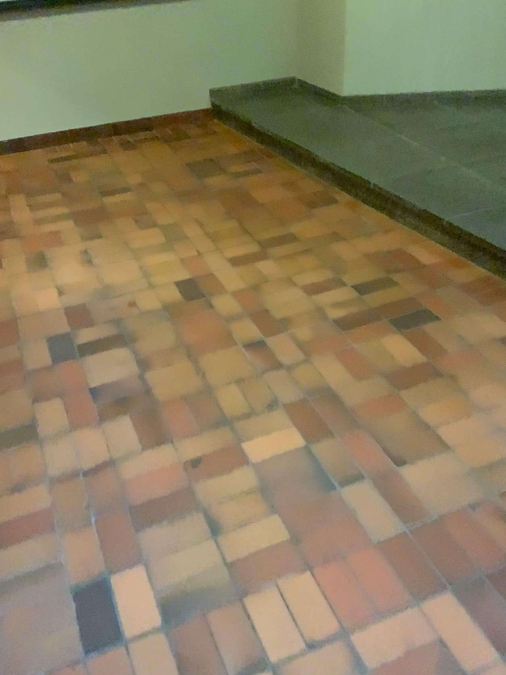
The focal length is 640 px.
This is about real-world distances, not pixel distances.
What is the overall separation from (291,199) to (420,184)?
0.72 meters

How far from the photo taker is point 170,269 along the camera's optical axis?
308cm

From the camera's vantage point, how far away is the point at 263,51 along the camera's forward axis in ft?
16.0

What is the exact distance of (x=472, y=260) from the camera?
298 centimetres

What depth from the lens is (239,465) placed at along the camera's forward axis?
203 centimetres

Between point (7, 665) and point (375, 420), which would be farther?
point (375, 420)

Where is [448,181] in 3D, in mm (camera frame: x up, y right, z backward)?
(818, 1026, -3394)

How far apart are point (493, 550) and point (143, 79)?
157 inches

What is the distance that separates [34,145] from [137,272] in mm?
2038

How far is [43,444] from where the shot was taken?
7.03 ft

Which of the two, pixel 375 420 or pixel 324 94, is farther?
pixel 324 94

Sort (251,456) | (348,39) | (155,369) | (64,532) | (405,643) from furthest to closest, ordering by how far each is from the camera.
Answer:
(348,39) > (155,369) > (251,456) > (64,532) > (405,643)

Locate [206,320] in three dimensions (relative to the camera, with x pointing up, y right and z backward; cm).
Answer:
(7, -20, -271)

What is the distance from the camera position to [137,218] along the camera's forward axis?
3.57m

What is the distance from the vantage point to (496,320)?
2.60 metres

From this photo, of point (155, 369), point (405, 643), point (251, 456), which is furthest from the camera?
point (155, 369)

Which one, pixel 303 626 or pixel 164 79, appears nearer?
pixel 303 626

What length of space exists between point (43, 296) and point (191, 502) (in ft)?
4.75

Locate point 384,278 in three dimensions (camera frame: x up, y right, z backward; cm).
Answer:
(27, 60, -292)

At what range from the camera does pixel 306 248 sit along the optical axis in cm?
319

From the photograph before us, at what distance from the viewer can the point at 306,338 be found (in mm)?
2569

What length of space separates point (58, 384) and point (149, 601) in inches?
39.9

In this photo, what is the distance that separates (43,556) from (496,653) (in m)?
1.20
